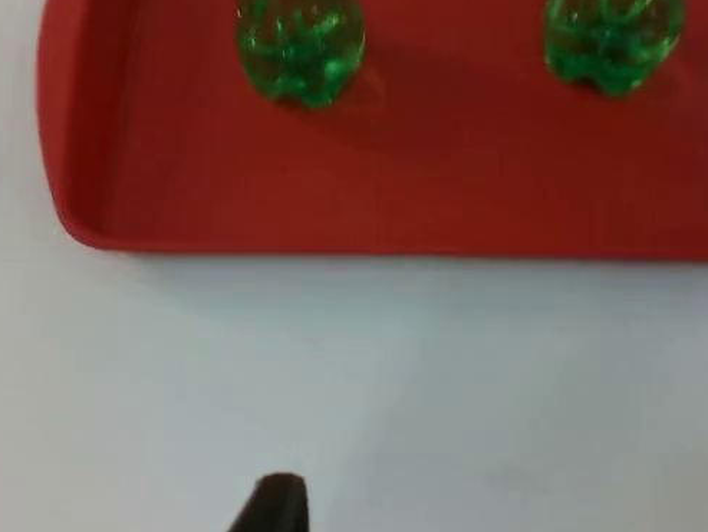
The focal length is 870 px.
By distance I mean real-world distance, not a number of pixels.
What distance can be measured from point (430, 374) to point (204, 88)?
0.605 feet

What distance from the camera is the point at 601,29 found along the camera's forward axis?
0.396 meters

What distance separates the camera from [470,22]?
0.447 m

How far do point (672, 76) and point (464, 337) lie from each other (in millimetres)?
168

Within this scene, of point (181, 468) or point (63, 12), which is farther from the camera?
point (63, 12)

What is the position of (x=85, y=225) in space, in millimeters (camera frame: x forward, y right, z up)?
(393, -120, 18)

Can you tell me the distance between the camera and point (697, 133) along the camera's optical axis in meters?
0.409

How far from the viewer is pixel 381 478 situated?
0.344m

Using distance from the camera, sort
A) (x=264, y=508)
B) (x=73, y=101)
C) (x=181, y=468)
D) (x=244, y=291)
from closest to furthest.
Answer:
(x=264, y=508)
(x=181, y=468)
(x=244, y=291)
(x=73, y=101)

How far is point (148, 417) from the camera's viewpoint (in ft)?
1.184

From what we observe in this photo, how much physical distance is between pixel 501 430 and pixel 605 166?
13.5 cm

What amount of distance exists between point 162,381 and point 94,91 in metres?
0.148

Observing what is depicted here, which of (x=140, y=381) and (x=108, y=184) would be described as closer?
(x=140, y=381)

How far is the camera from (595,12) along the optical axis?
0.393 m

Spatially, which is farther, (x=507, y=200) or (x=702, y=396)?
(x=507, y=200)

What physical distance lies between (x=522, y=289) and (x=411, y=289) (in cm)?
4.8

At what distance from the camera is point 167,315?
15.05 inches

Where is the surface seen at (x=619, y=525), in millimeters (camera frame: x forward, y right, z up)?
(332, 101, -98)

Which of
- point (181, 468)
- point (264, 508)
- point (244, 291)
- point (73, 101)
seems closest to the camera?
point (264, 508)

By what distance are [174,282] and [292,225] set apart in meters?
0.059

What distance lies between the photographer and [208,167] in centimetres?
41.3

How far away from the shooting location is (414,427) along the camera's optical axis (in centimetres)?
35.3

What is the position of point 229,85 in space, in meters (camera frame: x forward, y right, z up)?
(0.435, -0.062, 0.089)
